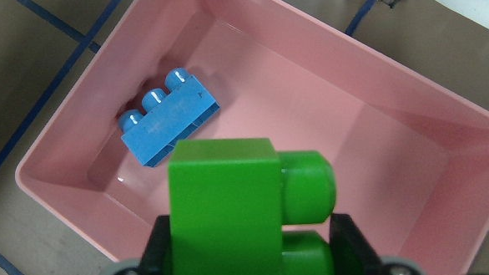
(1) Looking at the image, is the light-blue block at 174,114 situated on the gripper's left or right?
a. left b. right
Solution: a. left
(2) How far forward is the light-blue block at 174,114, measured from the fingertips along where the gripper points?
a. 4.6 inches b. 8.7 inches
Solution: b. 8.7 inches
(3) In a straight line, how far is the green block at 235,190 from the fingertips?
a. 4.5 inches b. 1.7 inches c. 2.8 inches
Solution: b. 1.7 inches
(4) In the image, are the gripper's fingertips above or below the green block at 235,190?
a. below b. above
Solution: a. below
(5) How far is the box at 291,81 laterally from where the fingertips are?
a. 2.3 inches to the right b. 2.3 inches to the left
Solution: a. 2.3 inches to the right
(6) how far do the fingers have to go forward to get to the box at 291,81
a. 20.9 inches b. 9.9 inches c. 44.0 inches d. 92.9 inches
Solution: b. 9.9 inches
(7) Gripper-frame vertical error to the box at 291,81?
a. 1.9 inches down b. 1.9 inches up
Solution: b. 1.9 inches up
